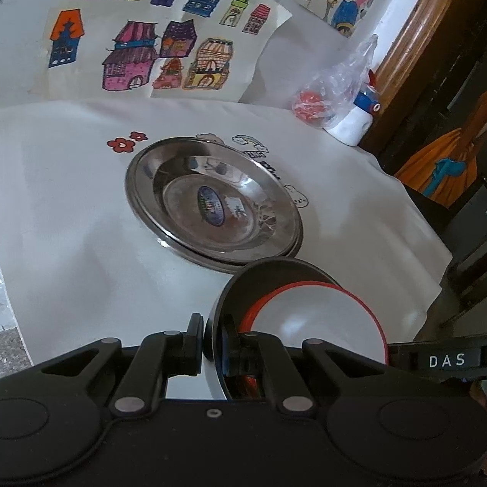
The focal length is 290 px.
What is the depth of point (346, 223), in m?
0.361
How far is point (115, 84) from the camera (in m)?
0.344
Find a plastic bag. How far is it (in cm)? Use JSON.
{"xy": [322, 103], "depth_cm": 52.2}
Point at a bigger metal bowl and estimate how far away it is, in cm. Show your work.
Position in the image: (214, 200)
Endpoints: (131, 161), (298, 241)
Apparent size = √((298 − 131)² + (241 − 161)²) = 185 px
Physical size ≈ 16.0 cm
Distance = focal length × physical size / apparent size = 290 × 16.0 / 185 = 25.1 cm
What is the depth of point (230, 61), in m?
0.414
